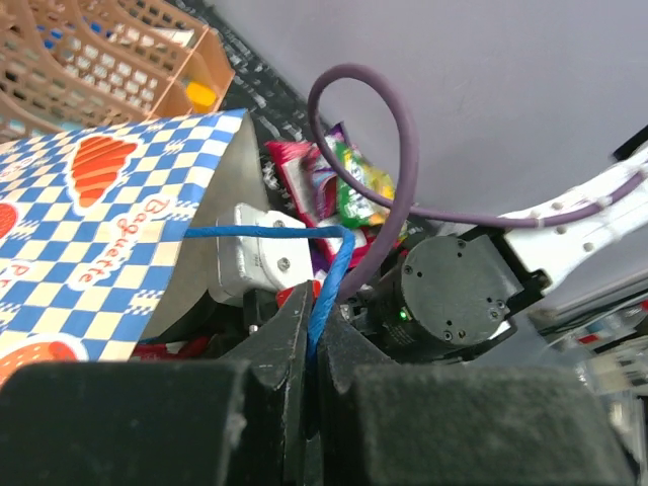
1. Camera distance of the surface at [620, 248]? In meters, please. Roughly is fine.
About 0.69 m
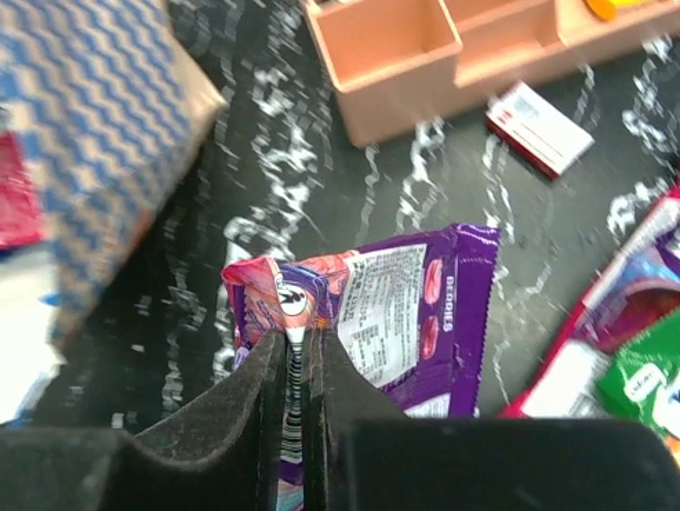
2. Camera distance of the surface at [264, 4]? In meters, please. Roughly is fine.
About 0.48 m
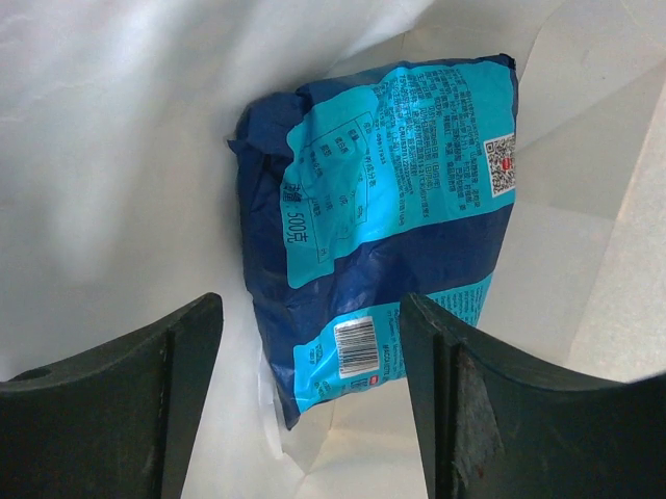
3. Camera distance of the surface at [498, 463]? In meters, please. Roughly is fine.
About 0.07 m
